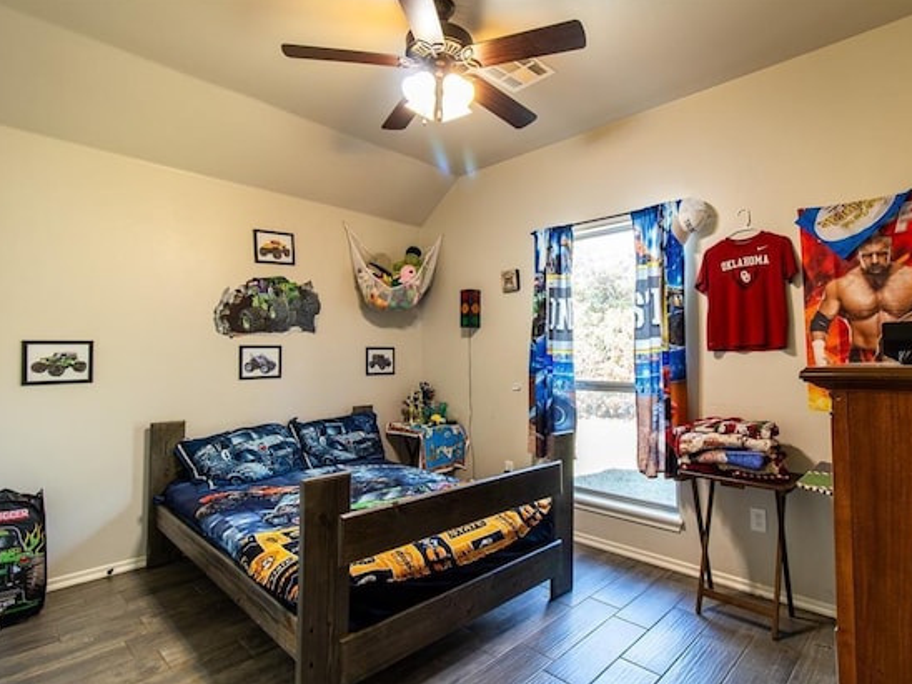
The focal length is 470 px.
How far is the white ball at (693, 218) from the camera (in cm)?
272.7
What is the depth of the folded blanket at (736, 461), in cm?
227.8
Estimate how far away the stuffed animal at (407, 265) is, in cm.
414.1
